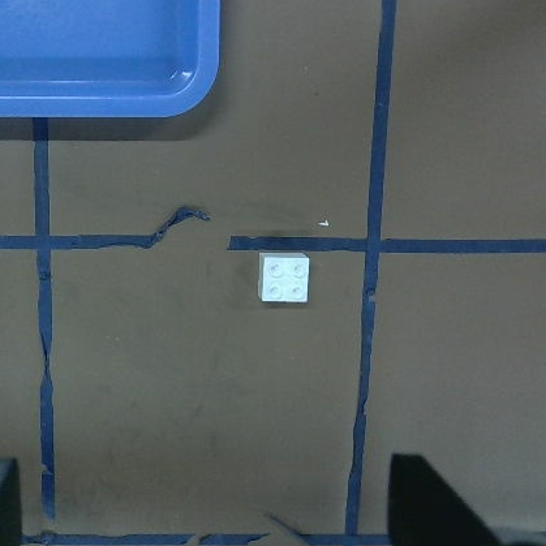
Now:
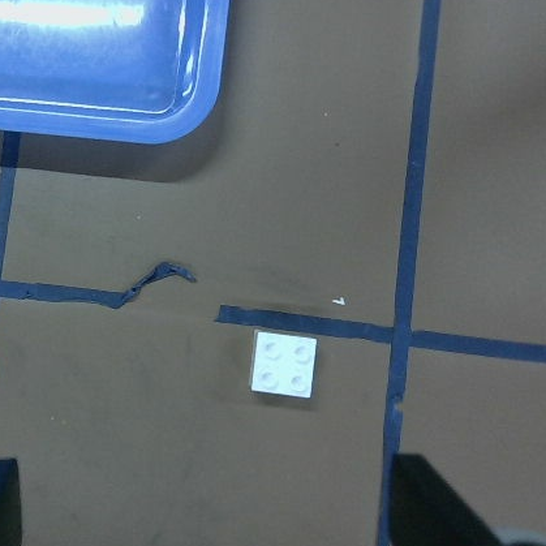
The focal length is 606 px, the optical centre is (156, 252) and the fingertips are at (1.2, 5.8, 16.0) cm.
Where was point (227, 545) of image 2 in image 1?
[250, 410]
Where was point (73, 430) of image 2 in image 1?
[125, 343]
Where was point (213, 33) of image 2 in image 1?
[208, 27]
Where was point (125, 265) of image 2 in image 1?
[151, 212]
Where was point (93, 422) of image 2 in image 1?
[140, 336]
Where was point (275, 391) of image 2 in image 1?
[280, 300]
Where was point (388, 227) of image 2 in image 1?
[360, 159]
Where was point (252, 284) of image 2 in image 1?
[254, 217]
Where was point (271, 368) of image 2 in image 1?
[276, 283]
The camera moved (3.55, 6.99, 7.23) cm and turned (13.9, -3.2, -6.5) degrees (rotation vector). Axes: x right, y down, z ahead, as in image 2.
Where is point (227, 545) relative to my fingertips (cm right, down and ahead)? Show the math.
In image 1: (250, 410)
Lens distortion: small
Corrected for the turn = (250, 410) rotated by (-13.9, 3.2, 6.5) degrees = (267, 597)
Parallax in y = 597 - 545 = 52 px
Pixels from centre = 597 - 252 = 345 px
Depth = (focal length × move down - pixels from centre × move ahead) / parallax = (606 × 6.99 - 345 × 7.23) / 52 = (4235.94 - 2494.35) / 52 = 1741.59 / 52 = 33.5 cm
Right of the camera = (x - centre x) × depth / focal length = (227 - 156) × 33.5 / 606 = 3.9 cm
Down from the camera = (y - centre y) × depth / focal length = (545 - 252) × 33.5 / 606 = 16.2 cm
From the fingertips = (right, down, depth) - fingertips = (3.9, 16.2, 33.5) - (1.2, 5.8, 16.0) = (2.7, 10.4, 17.5) cm
If I closed now, would that point be between the fingertips? no
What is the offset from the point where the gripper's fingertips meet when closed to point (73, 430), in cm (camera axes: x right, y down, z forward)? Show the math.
In image 1: (125, 343)
Lens distortion: small
Corrected for the turn = (125, 343) rotated by (-13.9, 3.2, 6.5) degrees = (138, 499)
Parallax in y = 499 - 430 = 69 px
Pixels from centre = 499 - 252 = 247 px
Depth = (focal length × move down - pixels from centre × move ahead) / parallax = (606 × 6.99 - 247 × 7.23) / 69 = (4235.94 - 1785.81) / 69 = 2450.13 / 69 = 35.5 cm
Right of the camera = (x - centre x) × depth / focal length = (73 - 156) × 35.5 / 606 = -4.9 cm
Down from the camera = (y - centre y) × depth / focal length = (430 - 252) × 35.5 / 606 = 10.4 cm
From the fingertips = (right, down, depth) - fingertips = (-4.9, 10.4, 35.5) - (1.2, 5.8, 16.0) = (-6.1, 4.6, 19.5) cm
If I closed now, would that point be between the fingertips? no
